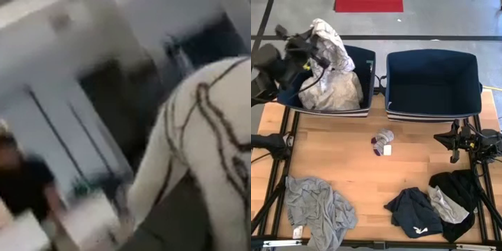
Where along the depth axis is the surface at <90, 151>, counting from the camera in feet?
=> Estimated at 13.1 ft.
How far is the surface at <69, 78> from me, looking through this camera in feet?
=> 13.2 ft.
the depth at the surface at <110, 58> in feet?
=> Maybe 13.4 ft.
